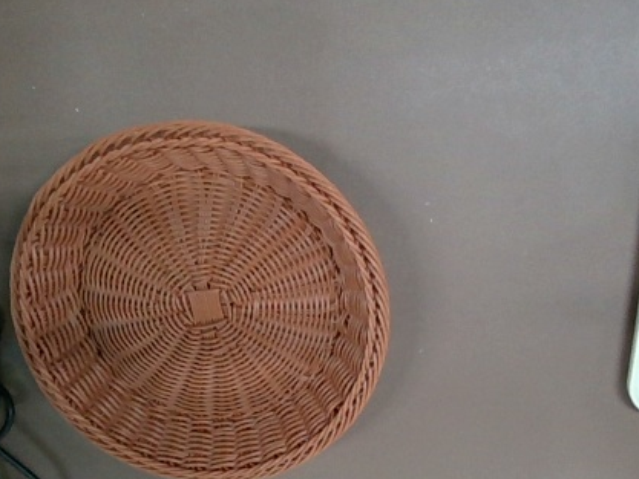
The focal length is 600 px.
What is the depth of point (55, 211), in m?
0.44
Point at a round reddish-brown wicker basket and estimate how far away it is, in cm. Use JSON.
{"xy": [201, 317], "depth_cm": 50.4}
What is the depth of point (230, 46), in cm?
44.3
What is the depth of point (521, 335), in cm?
51.3
